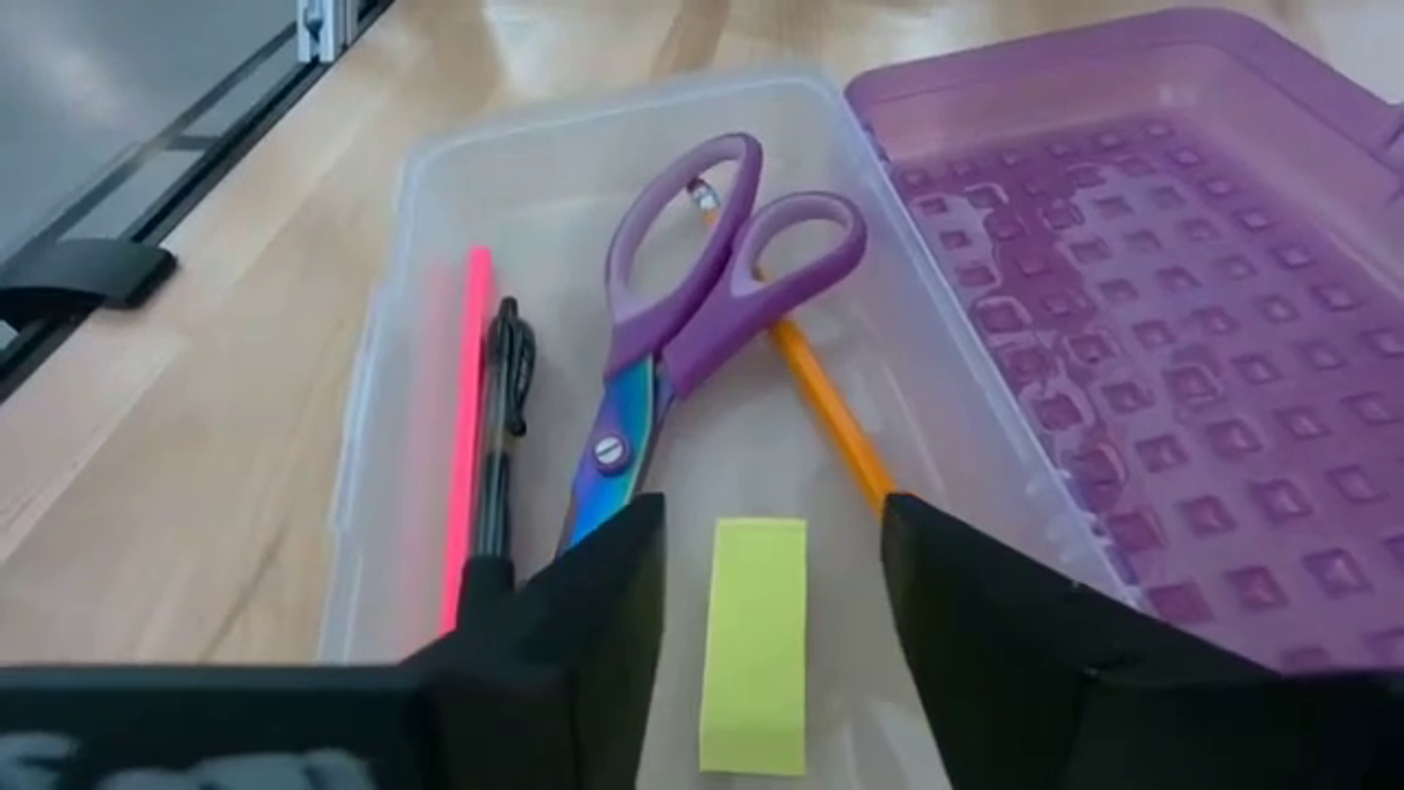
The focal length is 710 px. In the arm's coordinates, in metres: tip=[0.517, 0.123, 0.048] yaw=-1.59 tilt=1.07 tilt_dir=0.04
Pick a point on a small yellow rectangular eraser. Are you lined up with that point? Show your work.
Small yellow rectangular eraser: pixel (755, 644)
Where the gripper would land, going straight down: (780, 620)
Gap right in the picture ~ -0.005 m
Gap up in the picture ~ -0.004 m
Picture right, in the arm's axes = (cos(yaw), sin(yaw)) = (cos(-1.59), sin(-1.59)) = (-0.019, -1.000)
Picture up, in the arm's axes = (-sin(yaw), cos(yaw)) = (1.000, -0.019)
Move = gap right * picture right + gap up * picture up = -0.005 * (-0.019, -1.000) + (-0.004) * (1.000, -0.019) = (-0.004, 0.005) m
Goal = tip + move = (0.517, 0.123) + (-0.004, 0.005) = (0.513, 0.128) m
Distance to move = sqrt((-0.004)**2 + 0.005**2) = 0.006 m
Lined up (within 0.02 m)? 0.006 < 0.02, so yes
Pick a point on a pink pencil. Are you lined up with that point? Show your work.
Pink pencil: pixel (468, 429)
Where the gripper would land, going straight down: (780, 620)
Gap right in the picture ~ -0.075 m
Gap up in the picture ~ 0.054 m
Picture right, in the arm's axes = (cos(yaw), sin(yaw)) = (cos(-1.59), sin(-1.59)) = (-0.019, -1.000)
Picture up, in the arm's axes = (-sin(yaw), cos(yaw)) = (1.000, -0.019)
Move = gap right * picture right + gap up * picture up = -0.075 * (-0.019, -1.000) + 0.054 * (1.000, -0.019) = (0.055, 0.074) m
Goal = tip + move = (0.517, 0.123) + (0.055, 0.074) = (0.572, 0.197) m
Distance to move = sqrt(0.055**2 + 0.074**2) = 0.092 m
Lined up (within 0.02 m)? 0.092 >= 0.02, so no
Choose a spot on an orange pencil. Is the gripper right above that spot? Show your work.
Orange pencil: pixel (843, 437)
Where the gripper would land, going straight down: (780, 620)
Gap right in the picture ~ 0.017 m
Gap up in the picture ~ 0.044 m
Picture right, in the arm's axes = (cos(yaw), sin(yaw)) = (cos(-1.59), sin(-1.59)) = (-0.019, -1.000)
Picture up, in the arm's axes = (-sin(yaw), cos(yaw)) = (1.000, -0.019)
Move = gap right * picture right + gap up * picture up = 0.017 * (-0.019, -1.000) + 0.044 * (1.000, -0.019) = (0.044, -0.018) m
Goal = tip + move = (0.517, 0.123) + (0.044, -0.018) = (0.561, 0.105) m
Distance to move = sqrt(0.044**2 + (-0.018)**2) = 0.048 m
Lined up (within 0.02 m)? 0.048 >= 0.02, so no
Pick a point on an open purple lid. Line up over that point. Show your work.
Open purple lid: pixel (1119, 286)
Where the gripper would land, going straight down: (780, 620)
Gap right in the picture ~ 0.101 m
Gap up in the picture ~ 0.095 m
Picture right, in the arm's axes = (cos(yaw), sin(yaw)) = (cos(-1.59), sin(-1.59)) = (-0.019, -1.000)
Picture up, in the arm's axes = (-sin(yaw), cos(yaw)) = (1.000, -0.019)
Move = gap right * picture right + gap up * picture up = 0.101 * (-0.019, -1.000) + 0.095 * (1.000, -0.019) = (0.093, -0.103) m
Goal = tip + move = (0.517, 0.123) + (0.093, -0.103) = (0.610, 0.020) m
Distance to move = sqrt(0.093**2 + (-0.103)**2) = 0.139 m
Lined up already (within 0.02 m)? 0.139 >= 0.02, so no
